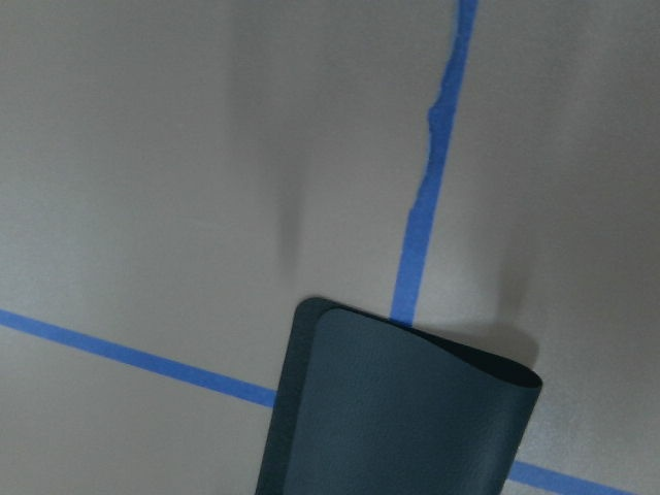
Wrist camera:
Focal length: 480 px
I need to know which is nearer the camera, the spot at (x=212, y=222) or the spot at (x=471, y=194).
The spot at (x=471, y=194)
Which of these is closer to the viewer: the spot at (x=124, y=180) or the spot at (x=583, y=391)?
The spot at (x=583, y=391)
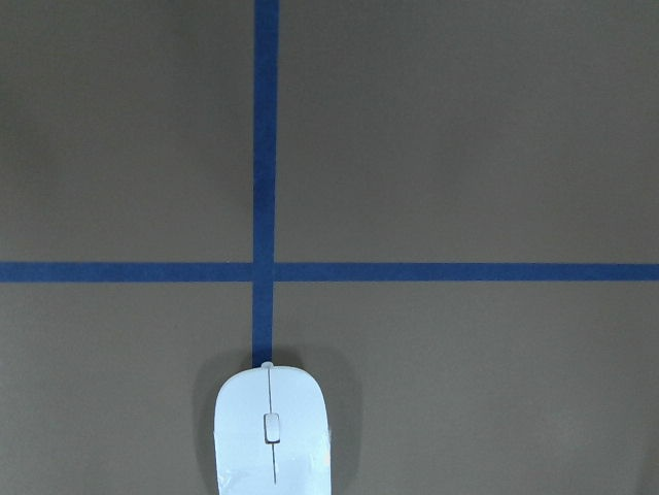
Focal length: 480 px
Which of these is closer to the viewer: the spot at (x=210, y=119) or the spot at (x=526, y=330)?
The spot at (x=210, y=119)
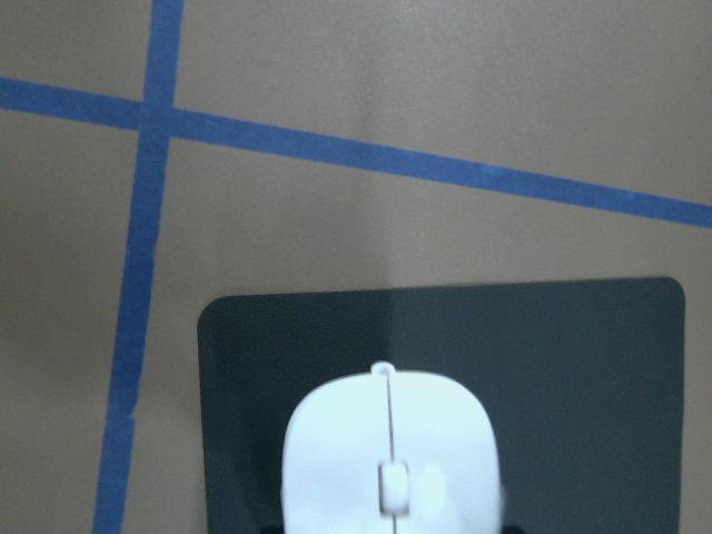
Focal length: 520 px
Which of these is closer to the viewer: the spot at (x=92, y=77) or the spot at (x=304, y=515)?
The spot at (x=304, y=515)
